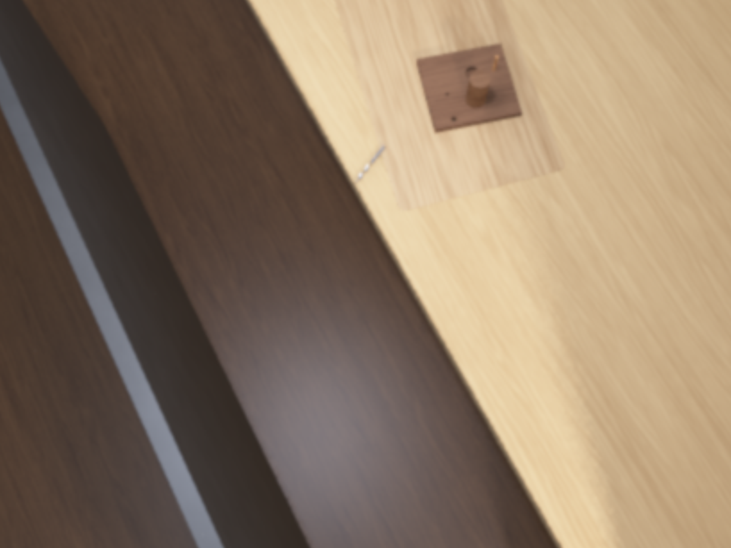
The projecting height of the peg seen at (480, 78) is 0.056 meters.
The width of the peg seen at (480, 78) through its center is 0.027 meters.
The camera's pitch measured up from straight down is 16°.
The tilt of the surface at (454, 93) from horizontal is 1°.
